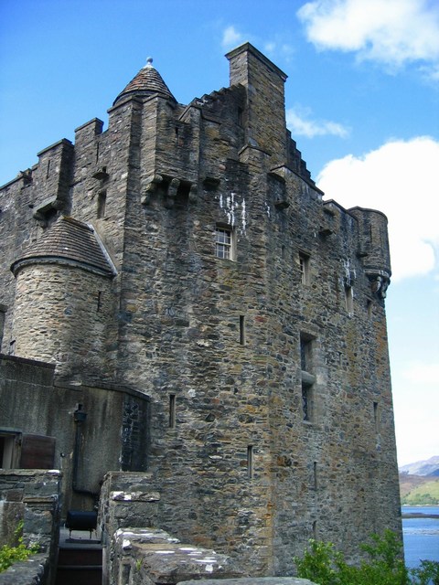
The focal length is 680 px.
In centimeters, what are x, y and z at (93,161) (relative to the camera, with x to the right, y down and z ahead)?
(-338, -353, 1823)

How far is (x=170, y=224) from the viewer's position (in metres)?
16.9

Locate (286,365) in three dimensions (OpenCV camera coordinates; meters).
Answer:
(1.72, 1.86, 17.36)

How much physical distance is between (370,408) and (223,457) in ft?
25.3

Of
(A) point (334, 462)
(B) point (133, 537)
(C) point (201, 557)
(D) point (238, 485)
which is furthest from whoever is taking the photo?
(A) point (334, 462)

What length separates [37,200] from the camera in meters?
19.8

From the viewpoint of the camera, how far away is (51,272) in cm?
1555

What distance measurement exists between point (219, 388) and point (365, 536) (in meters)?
7.44

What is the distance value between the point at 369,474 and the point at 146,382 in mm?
9009

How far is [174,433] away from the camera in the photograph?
50.0 feet

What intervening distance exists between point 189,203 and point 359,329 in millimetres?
7865

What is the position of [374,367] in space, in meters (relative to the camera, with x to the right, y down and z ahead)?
(5.12, 2.49, 22.42)

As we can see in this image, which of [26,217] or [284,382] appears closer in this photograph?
[284,382]

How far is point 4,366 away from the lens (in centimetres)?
1243

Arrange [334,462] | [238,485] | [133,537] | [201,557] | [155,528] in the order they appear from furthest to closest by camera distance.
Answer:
[334,462], [238,485], [155,528], [133,537], [201,557]

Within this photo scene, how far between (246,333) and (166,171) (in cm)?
444

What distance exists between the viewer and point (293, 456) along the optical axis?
16.9 meters

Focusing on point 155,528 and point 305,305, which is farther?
point 305,305

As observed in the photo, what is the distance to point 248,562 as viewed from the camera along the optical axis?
1508 centimetres

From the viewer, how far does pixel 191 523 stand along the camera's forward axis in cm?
1478

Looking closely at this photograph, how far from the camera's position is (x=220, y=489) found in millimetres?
15281

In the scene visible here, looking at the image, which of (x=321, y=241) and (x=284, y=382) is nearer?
(x=284, y=382)

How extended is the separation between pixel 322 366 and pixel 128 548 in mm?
13575
